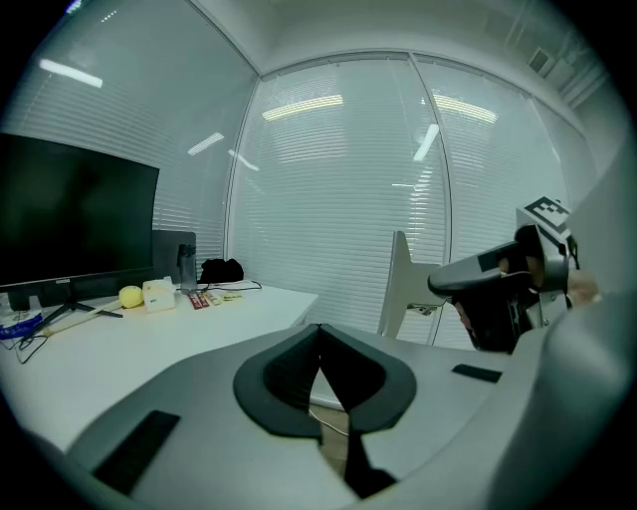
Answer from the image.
closest between the surface at (x=344, y=242) and the surface at (x=268, y=258): the surface at (x=344, y=242)
dist the surface at (x=383, y=125) to the surface at (x=268, y=258): 35.3 inches
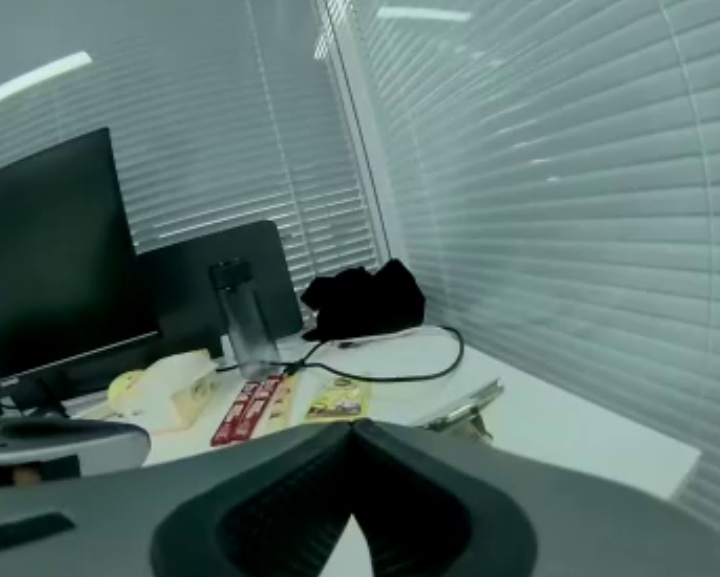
closest between the surface at (x=137, y=26) and the surface at (x=525, y=378): the surface at (x=525, y=378)
dist the surface at (x=376, y=412) to the surface at (x=263, y=76): 25.9 inches
